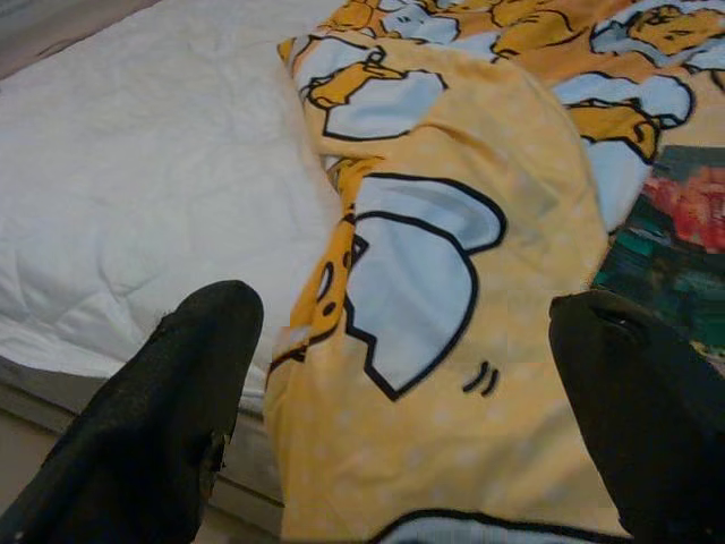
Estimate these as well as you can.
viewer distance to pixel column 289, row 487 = 0.314 meters
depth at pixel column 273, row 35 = 0.845 meters
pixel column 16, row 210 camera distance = 0.569 meters
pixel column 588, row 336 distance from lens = 0.085 meters
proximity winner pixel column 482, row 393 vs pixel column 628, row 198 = Pixel column 482, row 393
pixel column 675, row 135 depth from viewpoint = 0.392 meters
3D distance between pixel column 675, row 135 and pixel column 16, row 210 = 0.726 meters
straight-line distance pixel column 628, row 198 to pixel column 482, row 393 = 0.209 meters
